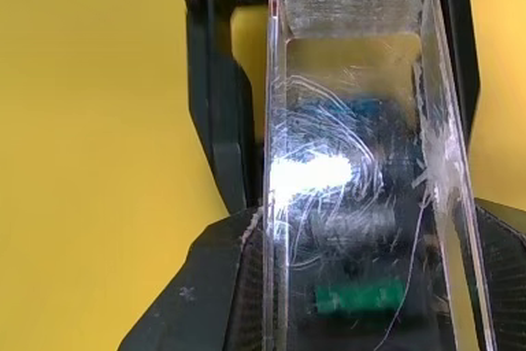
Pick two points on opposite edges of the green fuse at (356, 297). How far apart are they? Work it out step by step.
Real span ≈ 1.6 cm
Edge pixels: (317, 301), (404, 293)
Apparent span = √((404 - 317)² + (301 - 293)²) = 87 px
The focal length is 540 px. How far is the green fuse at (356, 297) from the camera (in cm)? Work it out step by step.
Depth = focal length × real span / apparent span = 540 × 1.6 / 87 = 9.9 cm
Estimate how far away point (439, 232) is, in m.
0.104
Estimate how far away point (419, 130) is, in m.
0.117
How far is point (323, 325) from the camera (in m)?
0.097
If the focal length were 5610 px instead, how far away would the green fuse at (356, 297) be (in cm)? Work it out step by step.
Depth = focal length × real span / apparent span = 5610 × 1.6 / 87 = 103.2 cm
